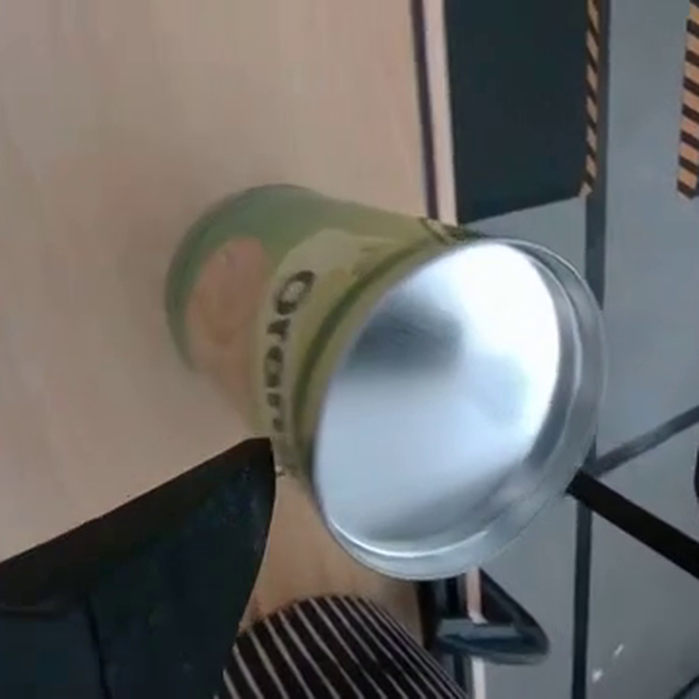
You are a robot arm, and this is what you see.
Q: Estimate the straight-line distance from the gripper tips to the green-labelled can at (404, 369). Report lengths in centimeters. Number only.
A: 2.2
